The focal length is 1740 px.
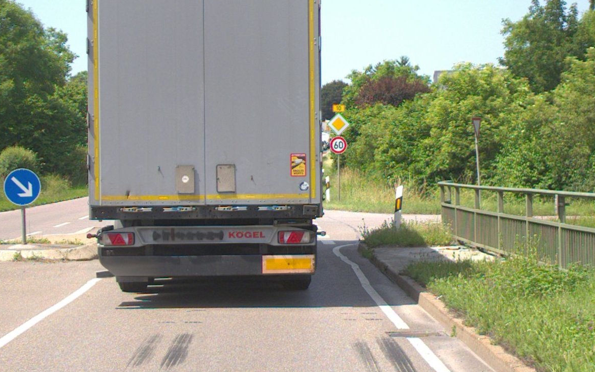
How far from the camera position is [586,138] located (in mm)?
57454

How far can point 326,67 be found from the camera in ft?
60.3

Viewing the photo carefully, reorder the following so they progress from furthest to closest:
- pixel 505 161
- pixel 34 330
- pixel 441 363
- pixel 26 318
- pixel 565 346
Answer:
pixel 505 161
pixel 26 318
pixel 34 330
pixel 441 363
pixel 565 346

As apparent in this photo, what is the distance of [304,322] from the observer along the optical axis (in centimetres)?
1728

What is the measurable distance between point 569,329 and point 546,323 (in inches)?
26.9

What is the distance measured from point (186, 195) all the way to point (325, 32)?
88.9 inches

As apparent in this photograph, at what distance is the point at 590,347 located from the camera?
39.2 ft

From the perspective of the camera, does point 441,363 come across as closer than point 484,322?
Yes

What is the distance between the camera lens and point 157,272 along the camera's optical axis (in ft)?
60.1

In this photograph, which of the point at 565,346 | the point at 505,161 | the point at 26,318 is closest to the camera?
the point at 565,346

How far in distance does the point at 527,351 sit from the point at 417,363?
3.46ft

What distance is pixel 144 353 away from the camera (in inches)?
571

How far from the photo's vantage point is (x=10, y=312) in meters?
18.2

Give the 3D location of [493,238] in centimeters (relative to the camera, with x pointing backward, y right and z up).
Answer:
(-2620, 295, -79)

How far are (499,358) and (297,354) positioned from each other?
1679 millimetres

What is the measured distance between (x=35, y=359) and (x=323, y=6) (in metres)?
5.76

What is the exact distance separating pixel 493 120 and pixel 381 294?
3281cm

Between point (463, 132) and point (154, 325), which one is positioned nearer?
point (154, 325)

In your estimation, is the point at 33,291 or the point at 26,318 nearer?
the point at 26,318

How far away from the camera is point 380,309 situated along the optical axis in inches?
739

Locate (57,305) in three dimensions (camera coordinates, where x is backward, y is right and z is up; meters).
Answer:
(-19.02, -2.63, -1.30)

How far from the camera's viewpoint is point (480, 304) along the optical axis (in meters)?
16.3

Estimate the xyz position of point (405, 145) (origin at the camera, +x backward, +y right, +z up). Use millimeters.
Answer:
(-73041, 4515, 1693)
